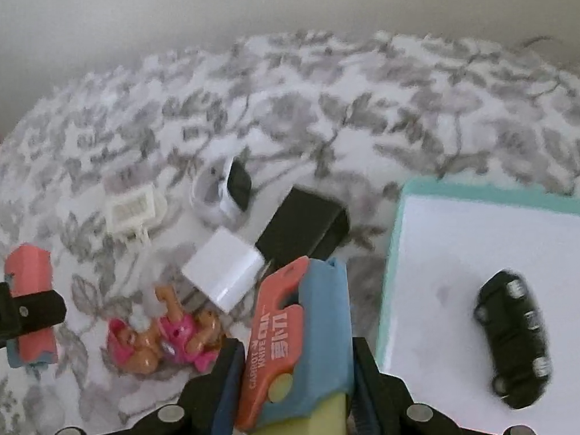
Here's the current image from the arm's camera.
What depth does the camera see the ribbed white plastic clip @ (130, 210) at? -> About 27.2 cm.
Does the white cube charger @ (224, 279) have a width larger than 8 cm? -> No.
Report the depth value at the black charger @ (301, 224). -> About 22.0 cm.
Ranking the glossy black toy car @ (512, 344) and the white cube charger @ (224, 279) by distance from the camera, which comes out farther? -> The white cube charger.
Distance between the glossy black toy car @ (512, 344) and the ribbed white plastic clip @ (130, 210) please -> About 28.9 cm.
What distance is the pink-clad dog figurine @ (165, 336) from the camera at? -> About 20.4 cm.
